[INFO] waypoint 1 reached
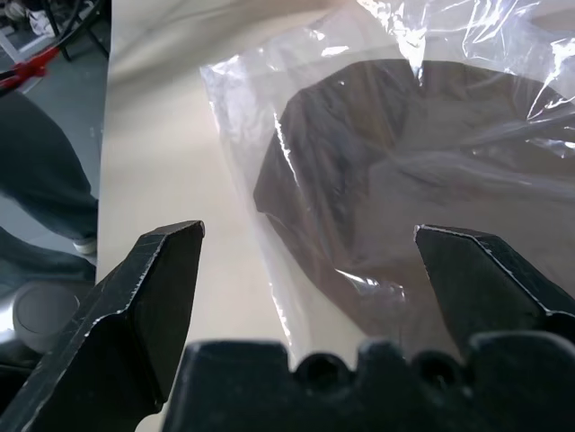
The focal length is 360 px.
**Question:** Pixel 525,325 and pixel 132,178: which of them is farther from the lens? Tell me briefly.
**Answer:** Pixel 132,178 lies farther out.

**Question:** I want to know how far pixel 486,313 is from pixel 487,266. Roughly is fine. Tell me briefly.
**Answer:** About 1 cm apart.

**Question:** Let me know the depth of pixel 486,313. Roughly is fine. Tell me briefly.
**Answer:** It's 7 cm away.

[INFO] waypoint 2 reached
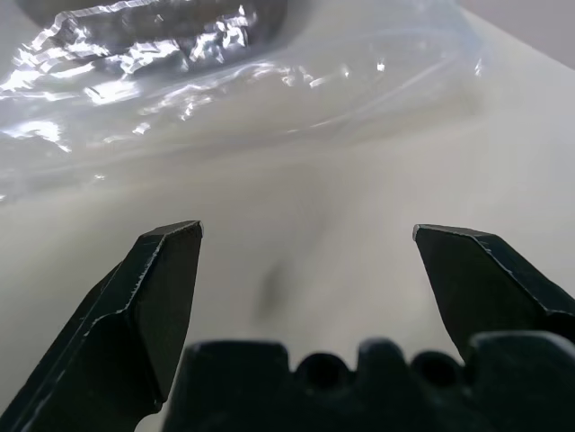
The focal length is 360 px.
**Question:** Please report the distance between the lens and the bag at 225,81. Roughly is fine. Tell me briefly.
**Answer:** Depth: 20 cm.

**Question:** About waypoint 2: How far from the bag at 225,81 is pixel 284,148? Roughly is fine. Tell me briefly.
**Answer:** Looks like 6 cm.

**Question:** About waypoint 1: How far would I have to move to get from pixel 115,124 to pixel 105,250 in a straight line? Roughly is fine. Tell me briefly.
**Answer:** Straight line: 14 cm.

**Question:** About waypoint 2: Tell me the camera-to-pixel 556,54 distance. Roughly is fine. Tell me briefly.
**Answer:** Roughly 24 cm.

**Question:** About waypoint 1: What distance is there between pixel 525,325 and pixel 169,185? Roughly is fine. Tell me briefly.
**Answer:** Around 25 cm, point to point.

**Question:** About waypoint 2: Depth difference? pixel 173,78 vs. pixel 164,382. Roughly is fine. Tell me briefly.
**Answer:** Estimated 13 cm.

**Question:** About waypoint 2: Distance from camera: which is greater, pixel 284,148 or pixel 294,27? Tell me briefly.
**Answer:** Pixel 294,27 sits farther back.

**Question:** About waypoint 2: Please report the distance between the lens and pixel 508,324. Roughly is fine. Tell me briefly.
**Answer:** 6 cm, roughly.

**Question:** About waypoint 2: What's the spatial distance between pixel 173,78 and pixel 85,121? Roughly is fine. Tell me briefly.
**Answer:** The distance is about 5 cm.

